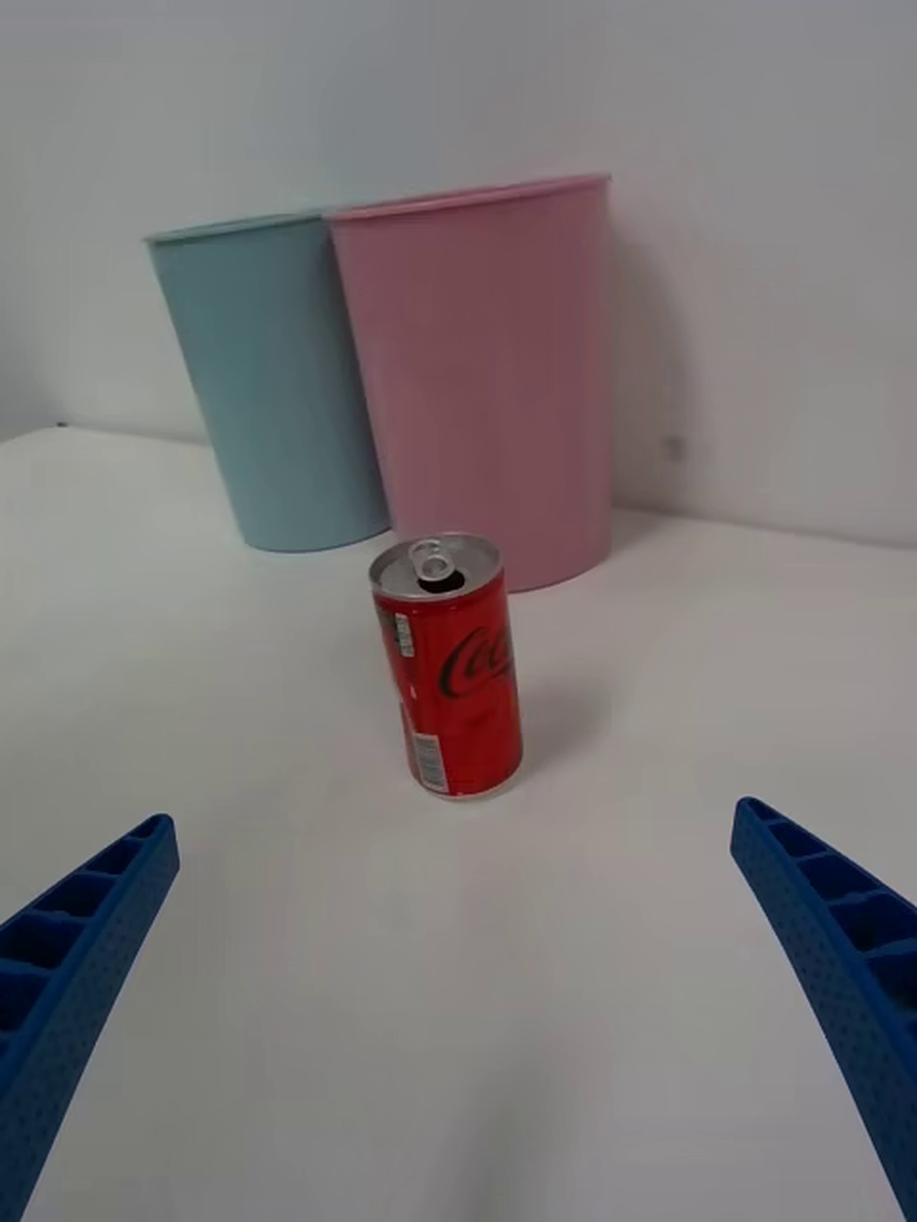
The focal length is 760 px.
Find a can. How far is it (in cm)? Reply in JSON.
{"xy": [444, 621], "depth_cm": 27.8}
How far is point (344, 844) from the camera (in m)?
0.312
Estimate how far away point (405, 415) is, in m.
0.431
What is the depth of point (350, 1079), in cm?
22.9
